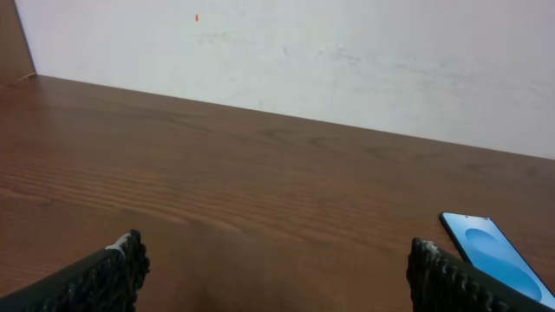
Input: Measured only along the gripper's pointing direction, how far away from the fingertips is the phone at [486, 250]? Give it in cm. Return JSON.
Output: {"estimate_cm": 18.4}
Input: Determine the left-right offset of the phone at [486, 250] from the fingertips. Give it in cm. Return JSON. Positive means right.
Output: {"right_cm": 25.2}
